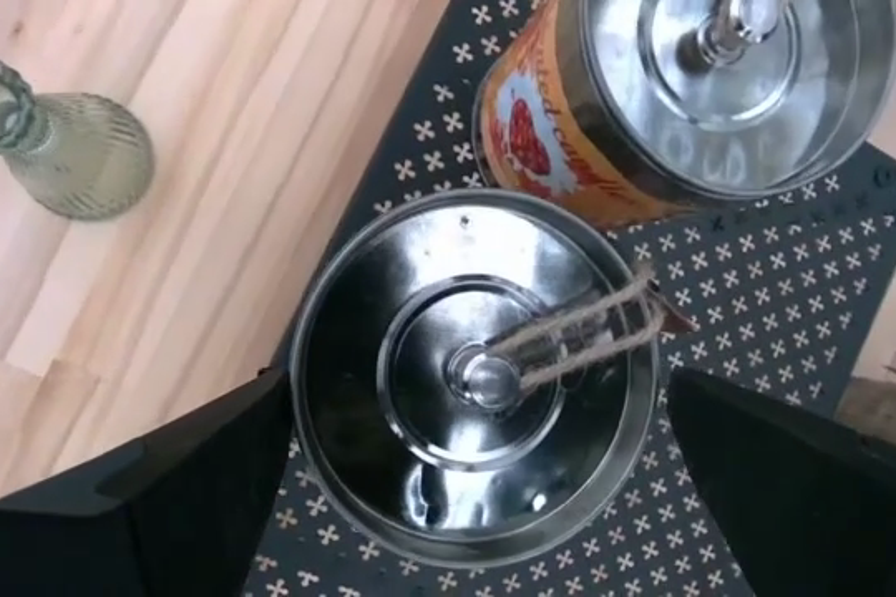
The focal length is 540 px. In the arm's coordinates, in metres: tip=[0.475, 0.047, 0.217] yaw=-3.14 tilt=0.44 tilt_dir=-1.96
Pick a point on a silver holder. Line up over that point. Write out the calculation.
Silver holder: at (475, 373)
Spot straight below the gripper: (488, 397)
Gap right in the image ≈ -0.003 m
Gap up in the image ≈ 0.005 m
Image right, in the arm's axes = (cos(yaw), sin(yaw)) = (cos(-3.14), sin(-3.14)) = (-1.000, -0.002)
Image up, in the arm's axes = (-sin(yaw), cos(yaw)) = (0.002, -1.000)
Move = gap right × image right + gap up × image up = -0.003 × (-1.000, -0.002) + 0.005 × (0.002, -1.000) = (0.003, -0.005) m
Goal = tip + move = (0.475, 0.047) + (0.003, -0.005) = (0.478, 0.042) m
Distance to move = √(0.003² + (-0.005)²) = 0.006 m
Already lined up (within 0.02 m)? 0.006 < 0.02, so yes
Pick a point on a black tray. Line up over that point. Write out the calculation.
Black tray: at (767, 284)
Spot straight below the gripper: (488, 397)
Gap right in the image ≈ 0.141 m
Gap up in the image ≈ 0.033 m
Image right, in the arm's axes = (cos(yaw), sin(yaw)) = (cos(-3.14), sin(-3.14)) = (-1.000, -0.002)
Image up, in the arm's axes = (-sin(yaw), cos(yaw)) = (0.002, -1.000)
Move = gap right × image right + gap up × image up = 0.141 × (-1.000, -0.002) + 0.033 × (0.002, -1.000) = (-0.141, -0.033) m
Goal = tip + move = (0.475, 0.047) + (-0.141, -0.033) = (0.334, 0.014) m
Distance to move = √((-0.141)² + (-0.033)²) = 0.145 m
Already lined up (within 0.02 m)? 0.145 ≥ 0.02, so no
